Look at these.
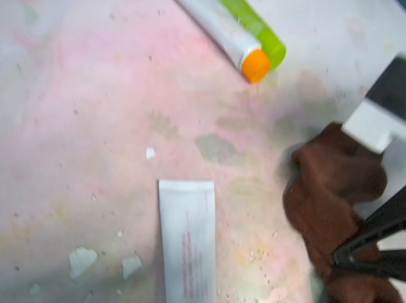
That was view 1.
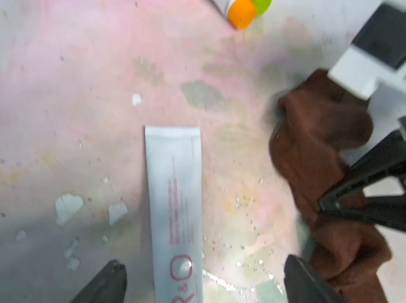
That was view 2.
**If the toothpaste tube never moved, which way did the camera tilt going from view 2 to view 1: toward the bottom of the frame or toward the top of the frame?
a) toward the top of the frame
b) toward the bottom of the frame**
a) toward the top of the frame

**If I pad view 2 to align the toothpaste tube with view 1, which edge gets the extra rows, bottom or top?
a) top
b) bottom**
a) top

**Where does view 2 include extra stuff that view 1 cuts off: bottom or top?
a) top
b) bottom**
b) bottom

